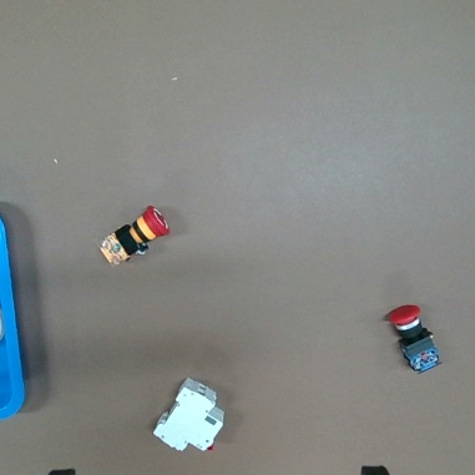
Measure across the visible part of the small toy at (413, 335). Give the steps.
True size ≈ 8.3 cm
Opposite edges: (401, 305), (427, 369)
Size in pixels = √((427 − 401)² + (369 − 305)²) = 69 px
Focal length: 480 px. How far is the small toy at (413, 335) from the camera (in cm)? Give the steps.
Depth = focal length × true size ÷ size in pixels = 480 × 8.3 ÷ 69 = 57.7 cm
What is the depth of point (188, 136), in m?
0.557
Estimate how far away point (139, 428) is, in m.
0.625
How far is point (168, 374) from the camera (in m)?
0.611
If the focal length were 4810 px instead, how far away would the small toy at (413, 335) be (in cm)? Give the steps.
Depth = focal length × true size ÷ size in pixels = 4810 × 8.3 ÷ 69 = 578.6 cm
